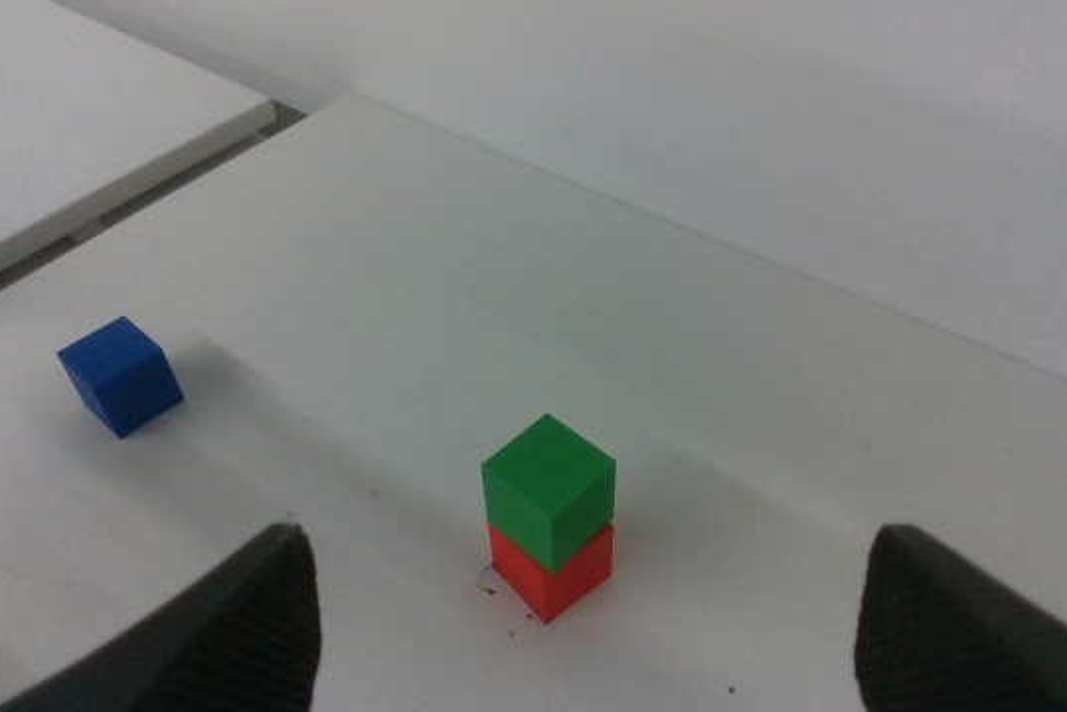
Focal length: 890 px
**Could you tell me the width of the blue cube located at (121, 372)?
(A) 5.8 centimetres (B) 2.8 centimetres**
A

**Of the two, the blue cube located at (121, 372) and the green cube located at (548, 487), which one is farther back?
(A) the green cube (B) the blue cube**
B

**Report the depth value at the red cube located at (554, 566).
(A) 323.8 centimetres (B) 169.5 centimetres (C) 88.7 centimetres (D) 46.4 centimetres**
D

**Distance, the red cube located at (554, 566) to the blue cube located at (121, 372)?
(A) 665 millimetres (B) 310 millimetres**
B

